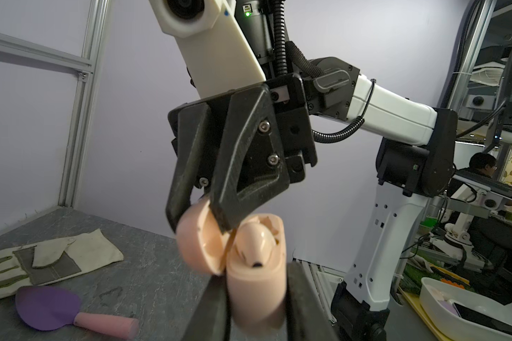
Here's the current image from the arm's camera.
- So which is further, the flipped-open lid or the work glove?
a: the flipped-open lid
b: the work glove
- b
- The flipped-open lid — real length?
a: 2.4cm
b: 4.4cm
c: 1.3cm
- a
- how far away is the peach charging case from the camera in this shot
a: 3.1cm
b: 2.0cm
c: 4.7cm
d: 7.3cm
- d
- Kindly provide the distance between the flipped-open lid near (199, 245) and the peach charging case near (256, 286).
a: 4.3cm
b: 1.1cm
c: 2.2cm
d: 8.6cm
- c
